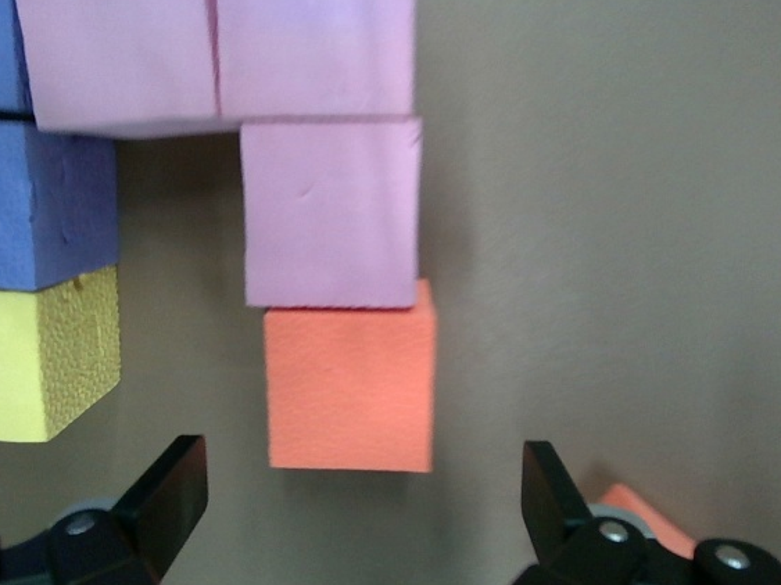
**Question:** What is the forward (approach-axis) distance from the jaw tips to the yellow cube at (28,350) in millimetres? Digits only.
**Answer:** 31

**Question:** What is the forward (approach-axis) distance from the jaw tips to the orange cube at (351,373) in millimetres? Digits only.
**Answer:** 26

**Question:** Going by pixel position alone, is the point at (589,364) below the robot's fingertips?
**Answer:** no

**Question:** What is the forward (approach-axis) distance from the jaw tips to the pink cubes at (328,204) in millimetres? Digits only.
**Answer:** 21

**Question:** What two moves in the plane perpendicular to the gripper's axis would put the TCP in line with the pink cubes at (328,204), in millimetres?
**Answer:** left 13; up 81

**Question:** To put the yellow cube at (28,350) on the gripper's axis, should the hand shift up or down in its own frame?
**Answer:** up

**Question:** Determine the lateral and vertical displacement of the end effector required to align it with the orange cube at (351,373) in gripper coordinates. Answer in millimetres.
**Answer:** left 7; up 22

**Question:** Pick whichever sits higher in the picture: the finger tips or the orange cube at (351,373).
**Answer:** the orange cube at (351,373)

